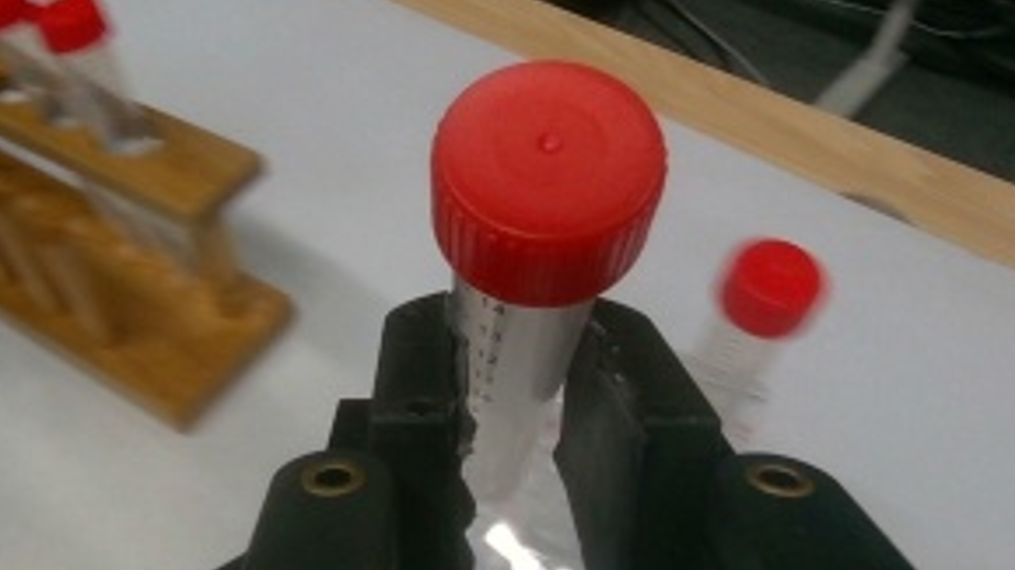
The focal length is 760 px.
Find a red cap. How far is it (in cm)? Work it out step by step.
Position in the image: (547, 145)
Edges: (547, 64), (547, 305)
Size in the image = 305 - 64 = 241 px
Real size ≈ 1.8 cm
Distance = focal length × real size / size in the image = 760 × 1.8 / 241 = 5.7 cm
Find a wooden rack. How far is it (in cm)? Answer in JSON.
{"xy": [113, 264], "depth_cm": 31.7}
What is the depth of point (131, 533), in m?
0.257
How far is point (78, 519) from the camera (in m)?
0.260
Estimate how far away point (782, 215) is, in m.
0.362
